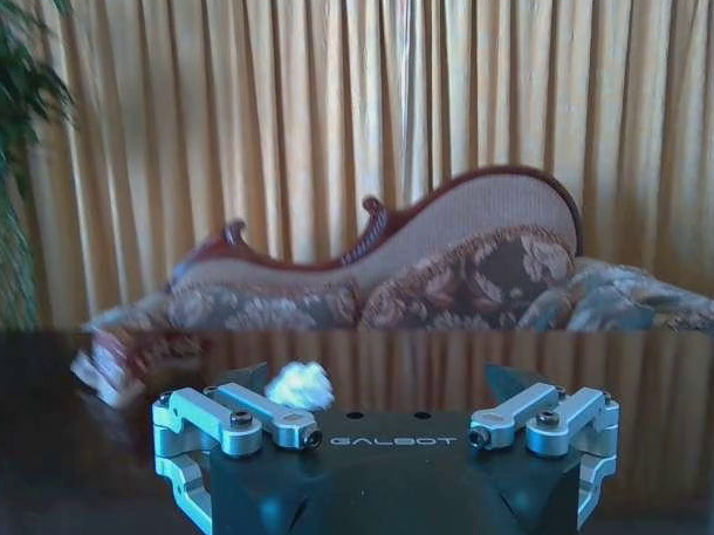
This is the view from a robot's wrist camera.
### From this vantage point, how far off is the wrapper seen at (x=109, y=370)? Round it.
approx. 0.5 metres

### how far between the wrapper seen at (x=109, y=370) and the paper ball seen at (x=300, y=384)
Round it.
approx. 0.2 metres

### Would the paper ball seen at (x=300, y=384) be more than 0.8 metres from the camera in this shot? (Y/N)
N

### is the spot at pixel (x=254, y=193) closer than 3 metres to the camera
(Y/N)
Y

### closer one? the spot at pixel (x=505, y=117) / the spot at pixel (x=77, y=368)
the spot at pixel (x=77, y=368)

### What's the depth to the spot at pixel (x=617, y=110)? Round it.
approx. 2.2 metres

